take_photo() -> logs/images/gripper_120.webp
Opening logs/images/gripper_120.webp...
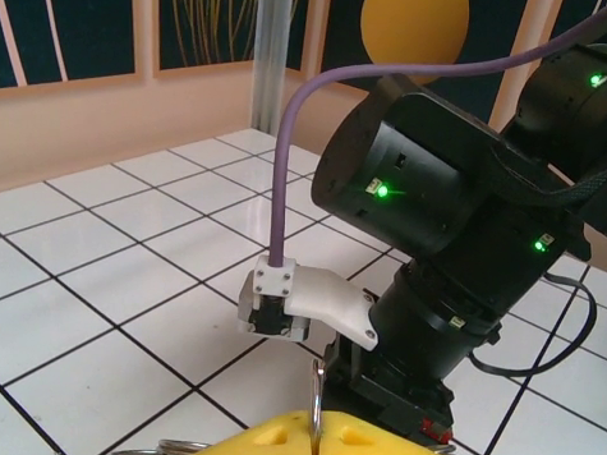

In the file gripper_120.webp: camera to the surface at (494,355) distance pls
Estimated at 466 millimeters.

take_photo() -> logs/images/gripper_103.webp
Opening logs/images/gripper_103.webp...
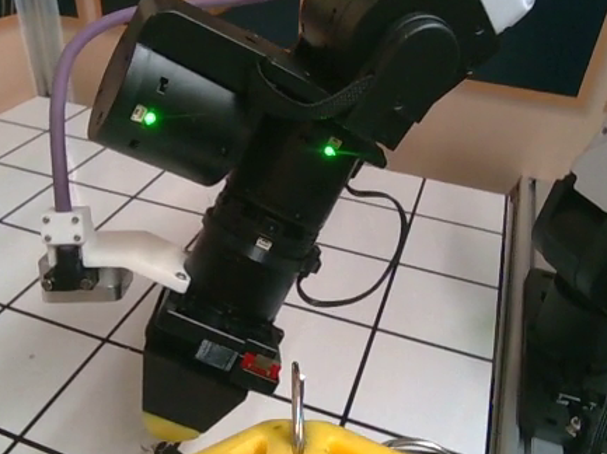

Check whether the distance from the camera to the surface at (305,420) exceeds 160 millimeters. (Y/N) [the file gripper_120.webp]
N.

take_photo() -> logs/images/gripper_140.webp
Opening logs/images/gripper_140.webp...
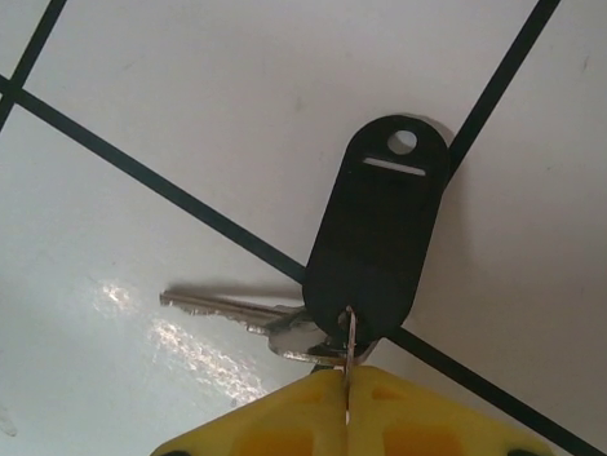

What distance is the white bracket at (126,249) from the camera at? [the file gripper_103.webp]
I'd say 270 millimeters.

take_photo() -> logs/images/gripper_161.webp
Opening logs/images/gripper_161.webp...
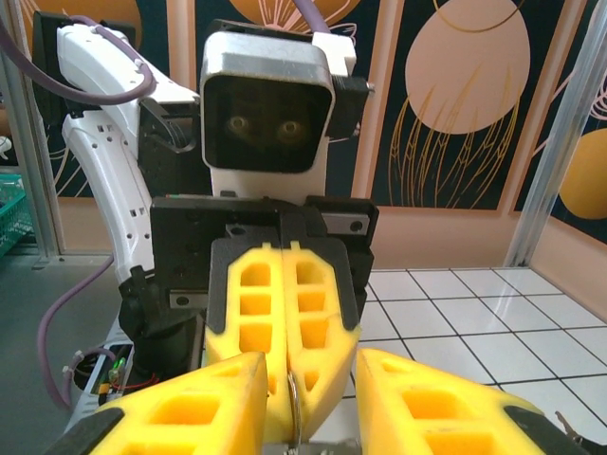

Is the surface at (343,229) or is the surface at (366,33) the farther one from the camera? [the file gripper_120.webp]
the surface at (366,33)

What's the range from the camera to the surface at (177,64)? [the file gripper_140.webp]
It's about 119 millimeters away.

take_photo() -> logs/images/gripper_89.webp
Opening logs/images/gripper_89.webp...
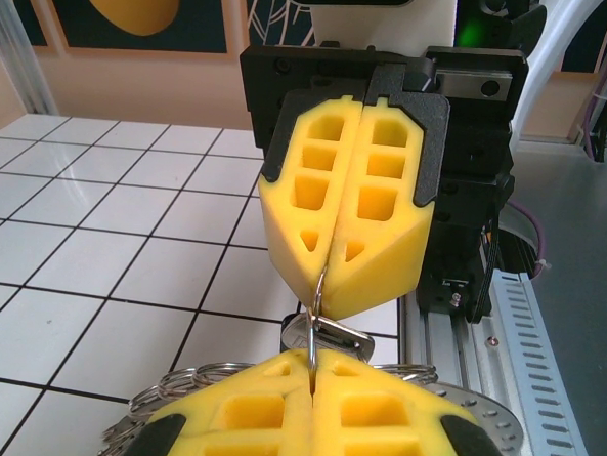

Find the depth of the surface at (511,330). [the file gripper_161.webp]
Depth: 623 millimeters.

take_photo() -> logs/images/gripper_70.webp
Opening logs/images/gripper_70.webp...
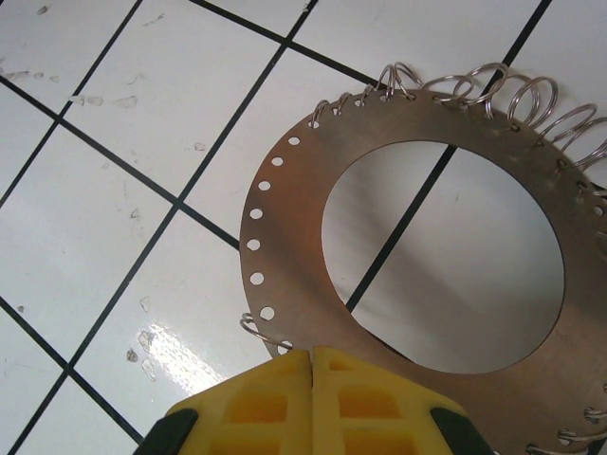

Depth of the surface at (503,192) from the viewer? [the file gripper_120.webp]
About 218 millimeters.

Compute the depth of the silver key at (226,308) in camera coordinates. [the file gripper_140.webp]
Depth: 121 millimeters.

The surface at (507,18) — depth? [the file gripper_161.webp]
Close to 683 millimeters.

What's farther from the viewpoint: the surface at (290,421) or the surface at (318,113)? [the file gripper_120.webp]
Farther: the surface at (318,113)

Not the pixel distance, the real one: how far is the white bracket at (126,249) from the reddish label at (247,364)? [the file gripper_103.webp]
Just about 81 millimeters.

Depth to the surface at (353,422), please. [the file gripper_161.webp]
Estimated at 436 millimeters.

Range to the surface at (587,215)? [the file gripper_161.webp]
Maybe 748 millimeters.

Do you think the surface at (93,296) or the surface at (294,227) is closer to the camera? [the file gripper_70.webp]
The surface at (294,227).

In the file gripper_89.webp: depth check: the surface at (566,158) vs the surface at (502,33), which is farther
The surface at (566,158) is deeper.

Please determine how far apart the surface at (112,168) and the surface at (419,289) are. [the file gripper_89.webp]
Around 484 millimeters.

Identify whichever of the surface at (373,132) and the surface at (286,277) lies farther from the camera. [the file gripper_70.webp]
The surface at (373,132) is further away.

